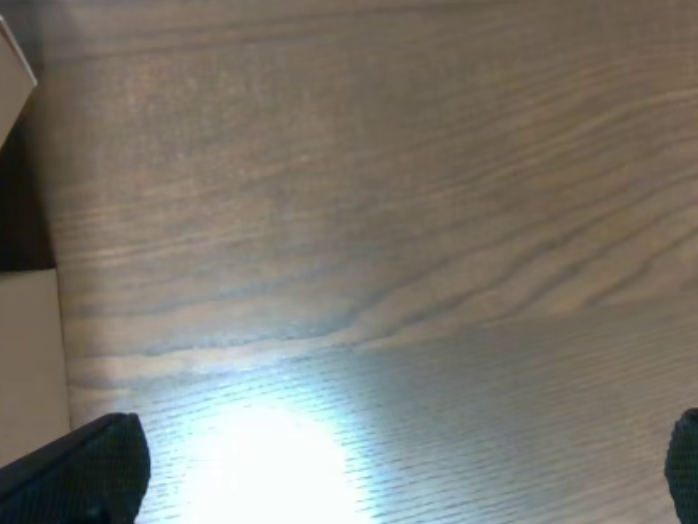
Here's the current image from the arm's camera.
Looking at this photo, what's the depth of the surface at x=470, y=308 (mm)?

335 mm.

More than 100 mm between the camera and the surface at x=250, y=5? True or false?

True.

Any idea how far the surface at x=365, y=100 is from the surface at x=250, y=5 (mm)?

85 mm.

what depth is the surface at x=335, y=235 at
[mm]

333 mm.

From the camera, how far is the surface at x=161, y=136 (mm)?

331 mm.

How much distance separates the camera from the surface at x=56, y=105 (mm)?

331 mm.

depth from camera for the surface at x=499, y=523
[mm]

348 mm.

